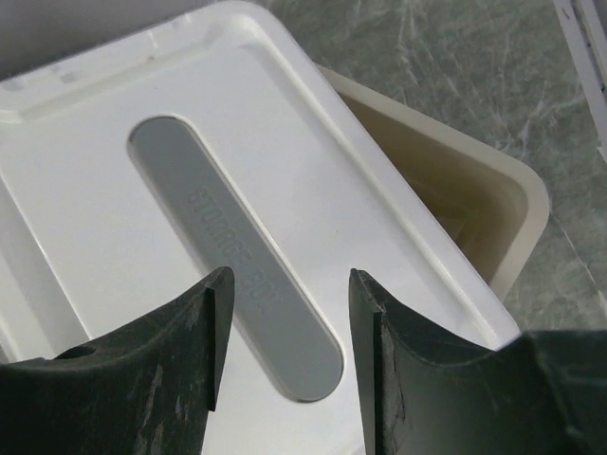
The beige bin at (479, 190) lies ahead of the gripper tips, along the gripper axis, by 122 mm.
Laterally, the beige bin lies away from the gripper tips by 125 mm right.
